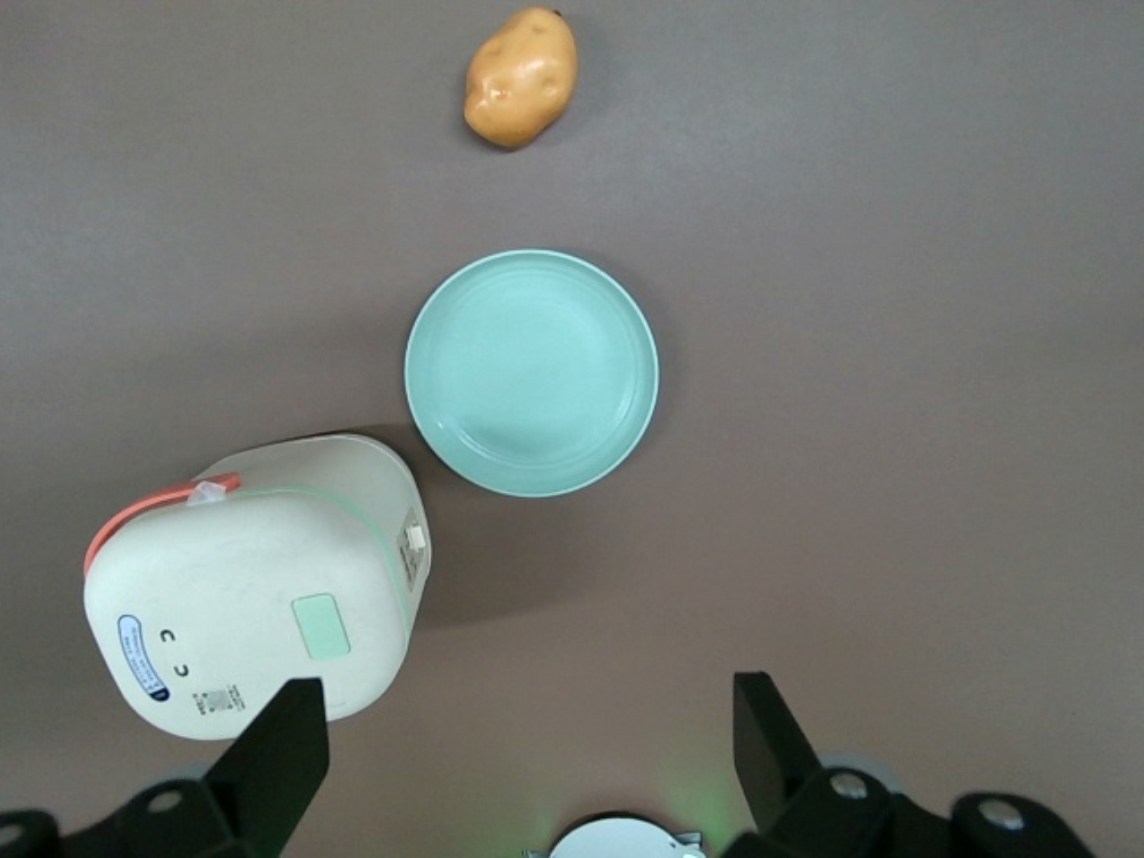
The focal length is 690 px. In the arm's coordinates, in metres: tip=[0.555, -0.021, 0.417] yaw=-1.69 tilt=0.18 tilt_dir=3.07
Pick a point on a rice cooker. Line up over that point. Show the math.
Rice cooker: pixel (251, 592)
Going straight down, the gripper lands at: (564, 339)
Offset right in the picture ≈ -0.189 m
Offset up in the picture ≈ -0.117 m
Picture right, in the arm's axes = (cos(yaw), sin(yaw)) = (cos(-1.69), sin(-1.69)) = (-0.119, -0.993)
Picture up, in the arm's axes = (-sin(yaw), cos(yaw)) = (0.993, -0.119)
Move = offset right × picture right + offset up × picture up = -0.189 × (-0.119, -0.993) + (-0.117) × (0.993, -0.119) = (-0.094, 0.202) m
New position = tip + move = (0.555, -0.021) + (-0.094, 0.202) = (0.461, 0.181) m
Distance to move = √((-0.094)² + 0.202²) = 0.223 m
Lined up to begin with (within 0.02 m)? 0.223 ≥ 0.02, so no
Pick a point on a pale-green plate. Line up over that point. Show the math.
Pale-green plate: pixel (529, 372)
Going straight down, the gripper lands at: (564, 339)
Offset right in the picture ≈ -0.028 m
Offset up in the picture ≈ -0.027 m
Picture right, in the arm's axes = (cos(yaw), sin(yaw)) = (cos(-1.69), sin(-1.69)) = (-0.119, -0.993)
Picture up, in the arm's axes = (-sin(yaw), cos(yaw)) = (0.993, -0.119)
Move = offset right × picture right + offset up × picture up = -0.028 × (-0.119, -0.993) + (-0.027) × (0.993, -0.119) = (-0.023, 0.031) m
New position = tip + move = (0.555, -0.021) + (-0.023, 0.031) = (0.532, 0.010) m
Distance to move = √((-0.023)² + 0.031²) = 0.039 m
Lined up to begin with (within 0.02 m)? 0.039 ≥ 0.02, so no
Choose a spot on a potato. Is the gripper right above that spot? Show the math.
Potato: pixel (522, 74)
Going straight down, the gripper lands at: (564, 339)
Offset right in the picture ≈ -0.021 m
Offset up in the picture ≈ 0.187 m
Picture right, in the arm's axes = (cos(yaw), sin(yaw)) = (cos(-1.69), sin(-1.69)) = (-0.119, -0.993)
Picture up, in the arm's axes = (-sin(yaw), cos(yaw)) = (0.993, -0.119)
Move = offset right × picture right + offset up × picture up = -0.021 × (-0.119, -0.993) + 0.187 × (0.993, -0.119) = (0.188, -0.001) m
New position = tip + move = (0.555, -0.021) + (0.188, -0.001) = (0.743, -0.022) m
Distance to move = √(0.188² + (-0.001)²) = 0.188 m
Lined up (within 0.02 m)? 0.188 ≥ 0.02, so no
